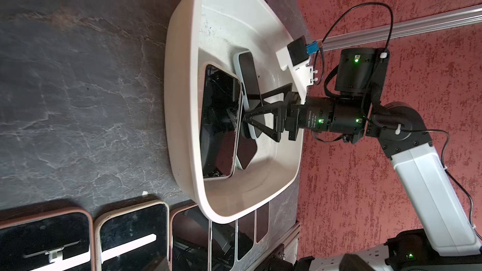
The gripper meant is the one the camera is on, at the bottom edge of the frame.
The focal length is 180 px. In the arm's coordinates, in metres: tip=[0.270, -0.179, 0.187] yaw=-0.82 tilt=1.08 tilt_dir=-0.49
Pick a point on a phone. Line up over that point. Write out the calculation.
Phone: at (221, 107)
Where the gripper would land: (102, 199)
Error right in the picture ~ 0.144 m
Error up in the picture ~ 0.091 m
Picture right, in the arm's axes = (cos(yaw), sin(yaw)) = (cos(-0.82), sin(-0.82)) = (0.682, -0.731)
Picture up, in the arm's axes = (-sin(yaw), cos(yaw)) = (0.731, 0.682)
Move = error right * picture right + error up * picture up = 0.144 * (0.682, -0.731) + 0.091 * (0.731, 0.682) = (0.165, -0.043) m
New position = tip + move = (0.270, -0.179) + (0.165, -0.043) = (0.435, -0.222) m
Distance to move = sqrt(0.165**2 + (-0.043)**2) = 0.171 m
Lined up already (within 0.02 m)? 0.171 >= 0.02, so no
